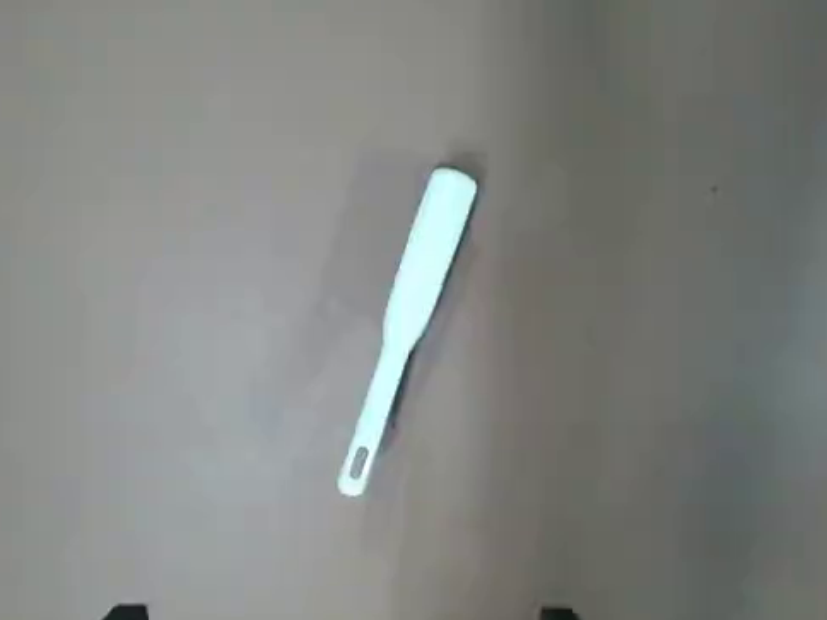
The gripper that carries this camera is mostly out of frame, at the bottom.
Aiming the tool tip at the brush at 400,325 without moving forward requires 2 cm right and 7 cm up.
Along the camera's viewing axis, the brush at 400,325 is 55 cm out.
